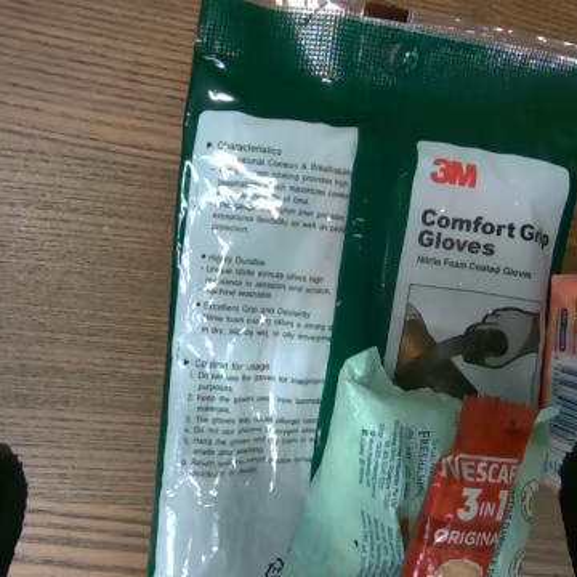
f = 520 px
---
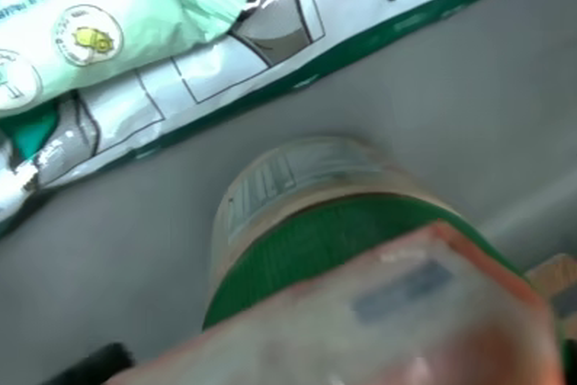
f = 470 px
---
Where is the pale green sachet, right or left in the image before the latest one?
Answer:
right
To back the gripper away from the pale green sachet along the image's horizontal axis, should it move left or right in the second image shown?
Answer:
right
